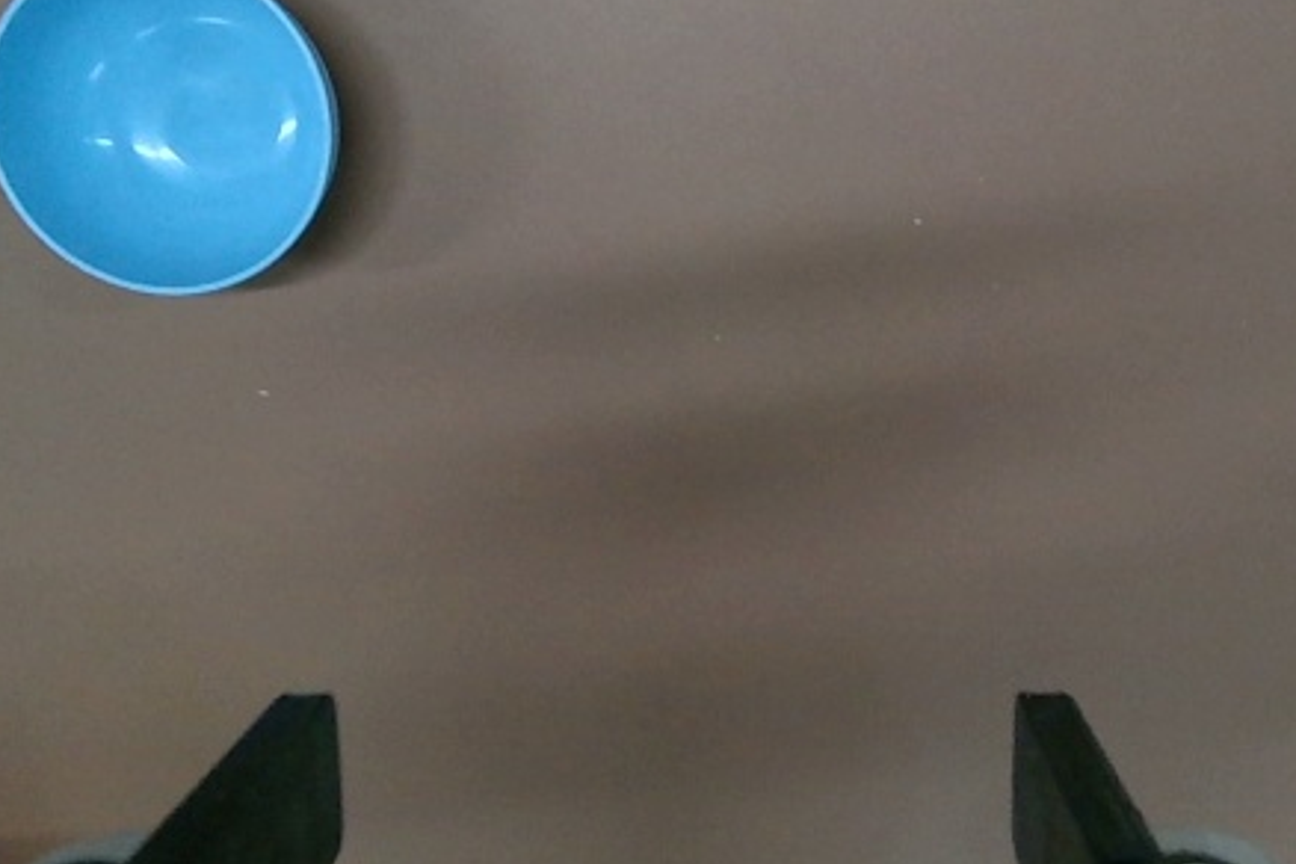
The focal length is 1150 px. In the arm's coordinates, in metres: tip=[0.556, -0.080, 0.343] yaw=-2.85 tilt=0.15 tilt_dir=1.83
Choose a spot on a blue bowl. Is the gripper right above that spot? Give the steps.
Blue bowl: pixel (155, 96)
Spot straight below the gripper: (731, 241)
Error right in the picture ≈ -0.237 m
Error up in the picture ≈ 0.069 m
Picture right, in the arm's axes = (cos(yaw), sin(yaw)) = (cos(-2.85), sin(-2.85)) = (-0.958, -0.287)
Picture up, in the arm's axes = (-sin(yaw), cos(yaw)) = (0.287, -0.958)
Move = error right × picture right + error up × picture up = -0.237 × (-0.958, -0.287) + 0.069 × (0.287, -0.958) = (0.247, 0.002) m
Target = tip + move = (0.556, -0.080) + (0.247, 0.002) = (0.803, -0.078) m
Length of the move = √(0.247² + 0.002²) = 0.247 m
Lined up (within 0.02 m)? 0.247 ≥ 0.02, so no
